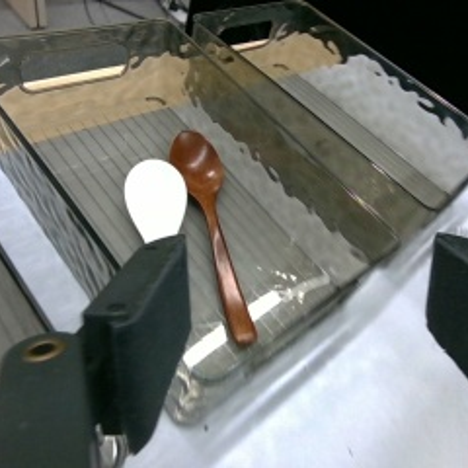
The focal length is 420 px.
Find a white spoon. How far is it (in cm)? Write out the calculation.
Pixel: (155, 184)
Opposite edges: (127, 207), (185, 189)
Span in pixels = sqrt((185 - 127)^2 + (207 - 189)^2) = 61 px
True span ≈ 4.2 cm
Depth = focal length * true span / span in pixels = 420 * 4.2 / 61 = 28.9 cm
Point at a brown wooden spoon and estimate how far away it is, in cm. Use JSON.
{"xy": [195, 158], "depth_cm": 32.2}
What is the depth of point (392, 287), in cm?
33.8
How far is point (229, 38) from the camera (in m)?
0.410
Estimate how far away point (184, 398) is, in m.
0.197
